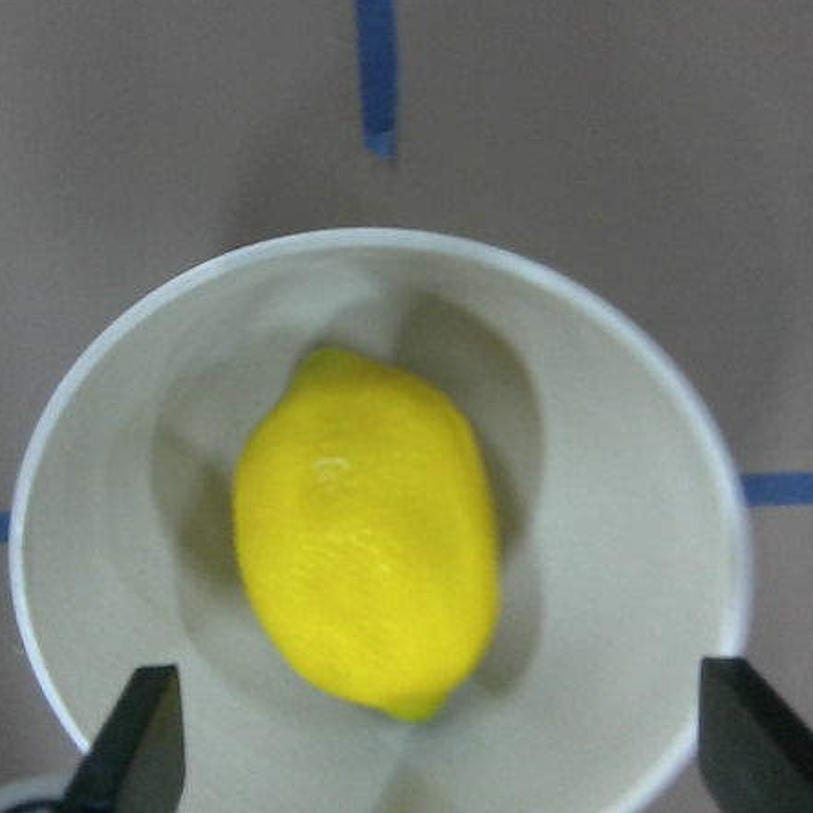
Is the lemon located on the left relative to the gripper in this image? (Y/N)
Y.
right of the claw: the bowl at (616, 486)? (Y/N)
Y.
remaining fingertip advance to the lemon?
2.5cm.
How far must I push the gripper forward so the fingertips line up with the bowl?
5.4cm.
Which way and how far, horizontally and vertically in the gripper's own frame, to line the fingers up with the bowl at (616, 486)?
Right: 4.9cm, then up: 2.4cm.
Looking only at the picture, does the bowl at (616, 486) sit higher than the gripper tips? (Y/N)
Y.
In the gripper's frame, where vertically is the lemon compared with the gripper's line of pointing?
Up: 2.2cm.
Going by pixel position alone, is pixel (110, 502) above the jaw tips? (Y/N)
Y.
